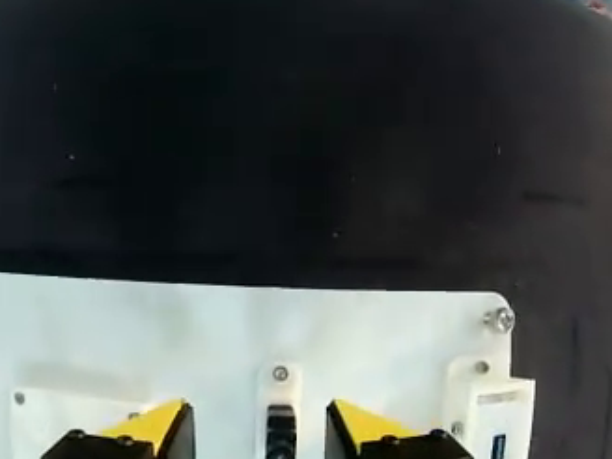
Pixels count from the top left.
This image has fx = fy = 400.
Q1. Does the spot at <172, 146> or the white socket block at <504, 422> sit farther from the camera?
A1. the spot at <172, 146>

Q2. Does the spot at <417, 45> lie farther from the camera than the spot at <280, 437>?
A2. yes

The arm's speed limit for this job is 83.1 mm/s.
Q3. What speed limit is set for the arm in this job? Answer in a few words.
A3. 83.1 mm/s

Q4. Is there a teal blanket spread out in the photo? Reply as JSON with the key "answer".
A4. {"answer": "no"}

Q5. If I'm looking through this camera, how far away is the board at <73, 334>?
A5. approximately 12 cm

Q6. What's the camera depth reading for the spot at <142, 191>?
A6. approximately 15 cm

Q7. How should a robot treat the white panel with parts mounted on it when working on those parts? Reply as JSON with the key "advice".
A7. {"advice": "Approach slowly and press gently so the panel does not shift and the mounted parts are not damaged."}

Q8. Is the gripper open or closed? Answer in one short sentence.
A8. The gripper is open.

